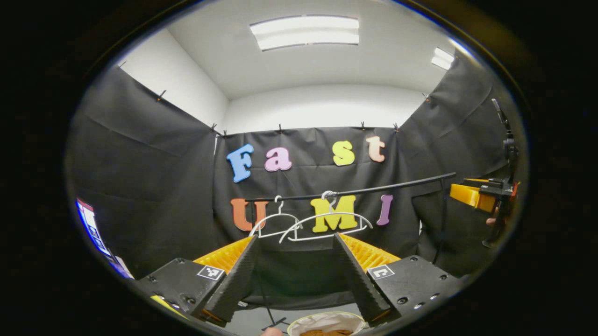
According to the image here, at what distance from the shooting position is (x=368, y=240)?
83.4 cm

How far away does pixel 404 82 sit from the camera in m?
1.32

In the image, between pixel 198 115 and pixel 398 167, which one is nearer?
pixel 398 167

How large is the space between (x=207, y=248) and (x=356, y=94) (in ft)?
7.73

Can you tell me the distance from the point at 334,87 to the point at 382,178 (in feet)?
4.95

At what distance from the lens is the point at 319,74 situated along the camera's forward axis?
153.5 cm

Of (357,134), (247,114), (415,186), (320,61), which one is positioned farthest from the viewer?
(247,114)

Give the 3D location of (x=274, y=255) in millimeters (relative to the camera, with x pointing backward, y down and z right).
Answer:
(-817, 657, -162)

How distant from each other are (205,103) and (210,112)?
16.1cm

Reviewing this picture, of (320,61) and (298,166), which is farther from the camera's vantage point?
(320,61)

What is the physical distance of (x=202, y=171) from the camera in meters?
0.94

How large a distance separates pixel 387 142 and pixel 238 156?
3.831ft

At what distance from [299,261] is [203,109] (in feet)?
6.69

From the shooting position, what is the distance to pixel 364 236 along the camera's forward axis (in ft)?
2.77

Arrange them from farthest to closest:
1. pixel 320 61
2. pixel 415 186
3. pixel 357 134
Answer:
1. pixel 320 61
2. pixel 357 134
3. pixel 415 186

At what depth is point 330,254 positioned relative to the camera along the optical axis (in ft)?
2.56

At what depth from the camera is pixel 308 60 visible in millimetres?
1297

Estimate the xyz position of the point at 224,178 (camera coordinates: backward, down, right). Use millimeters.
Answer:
(-1031, 76, -576)

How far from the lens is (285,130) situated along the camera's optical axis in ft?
3.72

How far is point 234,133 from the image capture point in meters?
1.19

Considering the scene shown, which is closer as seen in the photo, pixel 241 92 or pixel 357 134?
pixel 357 134

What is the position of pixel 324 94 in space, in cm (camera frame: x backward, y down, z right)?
(-163.2, -108.3, 32.7)

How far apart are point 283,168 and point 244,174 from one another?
0.29m
